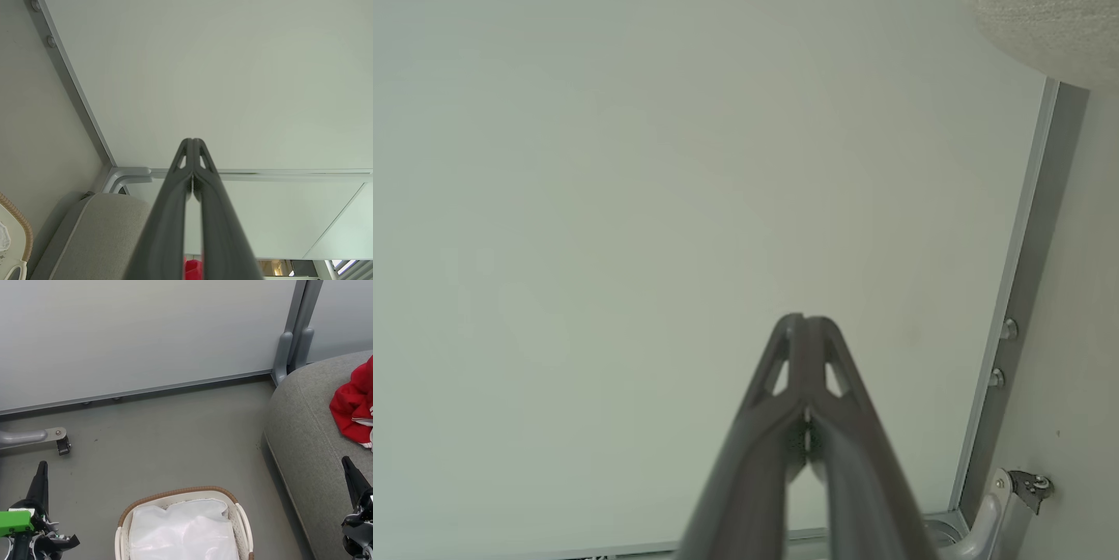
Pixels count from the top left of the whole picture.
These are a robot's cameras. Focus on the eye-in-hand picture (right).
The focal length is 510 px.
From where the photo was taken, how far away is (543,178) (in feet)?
2.146

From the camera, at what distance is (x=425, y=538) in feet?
3.061

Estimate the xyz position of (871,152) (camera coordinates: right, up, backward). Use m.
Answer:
(0.163, 0.163, -0.648)

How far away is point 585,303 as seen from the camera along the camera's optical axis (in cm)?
73.1

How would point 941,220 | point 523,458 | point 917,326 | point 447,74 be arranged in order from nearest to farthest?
point 447,74
point 941,220
point 917,326
point 523,458

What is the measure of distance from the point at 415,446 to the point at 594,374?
0.323 meters

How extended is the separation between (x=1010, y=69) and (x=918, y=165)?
6.22 inches

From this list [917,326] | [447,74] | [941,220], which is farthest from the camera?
[917,326]

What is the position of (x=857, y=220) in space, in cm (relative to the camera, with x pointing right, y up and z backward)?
(15.3, 8.1, -68.8)

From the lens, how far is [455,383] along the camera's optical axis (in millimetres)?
783

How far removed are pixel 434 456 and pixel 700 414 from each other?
0.433 m

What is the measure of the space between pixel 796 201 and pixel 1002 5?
0.404 metres

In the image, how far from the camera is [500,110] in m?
0.618

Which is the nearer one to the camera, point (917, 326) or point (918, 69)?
point (918, 69)

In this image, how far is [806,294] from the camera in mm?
736

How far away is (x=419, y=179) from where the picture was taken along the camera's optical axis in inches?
25.53

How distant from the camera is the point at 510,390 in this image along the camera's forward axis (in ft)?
2.594

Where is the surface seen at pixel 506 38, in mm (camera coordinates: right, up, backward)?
(-266, 268, -586)

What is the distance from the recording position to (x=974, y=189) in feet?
2.203

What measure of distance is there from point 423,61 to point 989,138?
0.682 metres

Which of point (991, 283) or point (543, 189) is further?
point (991, 283)

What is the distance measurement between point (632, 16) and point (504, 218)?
296 mm

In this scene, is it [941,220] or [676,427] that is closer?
[941,220]
